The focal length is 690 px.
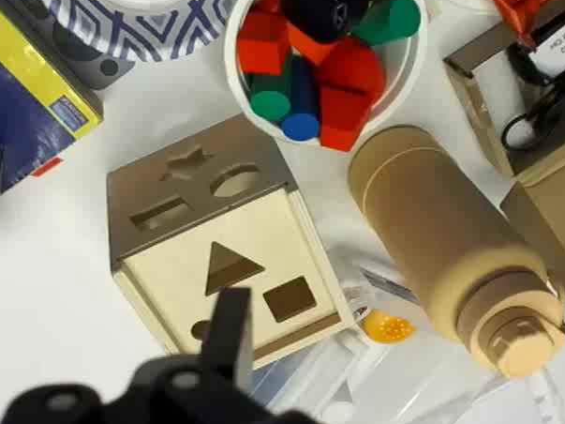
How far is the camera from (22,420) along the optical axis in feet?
0.339

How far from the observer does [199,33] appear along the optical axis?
1.682 feet

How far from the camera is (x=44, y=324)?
2.133 ft

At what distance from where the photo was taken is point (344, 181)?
2.104 feet

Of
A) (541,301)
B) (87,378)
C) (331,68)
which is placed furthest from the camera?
(87,378)

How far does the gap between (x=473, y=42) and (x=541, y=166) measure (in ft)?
0.443

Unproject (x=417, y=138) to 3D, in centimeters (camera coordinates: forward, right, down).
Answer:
(60.7, 12.0, -6.5)

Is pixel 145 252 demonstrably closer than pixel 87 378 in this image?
Yes

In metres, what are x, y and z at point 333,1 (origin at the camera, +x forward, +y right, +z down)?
(0.458, 0.034, -0.139)

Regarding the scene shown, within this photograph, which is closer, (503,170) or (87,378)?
(503,170)

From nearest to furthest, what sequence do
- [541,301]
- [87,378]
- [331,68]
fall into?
[541,301], [331,68], [87,378]

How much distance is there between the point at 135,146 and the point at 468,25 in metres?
0.299

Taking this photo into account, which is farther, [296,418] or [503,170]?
[503,170]

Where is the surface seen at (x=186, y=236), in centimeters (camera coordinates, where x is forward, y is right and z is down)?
(47.8, -6.6, 1.7)

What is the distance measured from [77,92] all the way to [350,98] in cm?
19.8

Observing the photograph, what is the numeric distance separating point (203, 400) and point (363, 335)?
2.120 feet

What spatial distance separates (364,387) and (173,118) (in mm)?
411

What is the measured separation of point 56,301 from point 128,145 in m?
0.174

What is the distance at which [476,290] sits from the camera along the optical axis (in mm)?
460

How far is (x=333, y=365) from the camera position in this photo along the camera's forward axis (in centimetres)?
64.1

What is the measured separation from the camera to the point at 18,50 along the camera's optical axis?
472 mm

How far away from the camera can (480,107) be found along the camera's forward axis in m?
0.585

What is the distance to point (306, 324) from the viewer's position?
21.52 inches
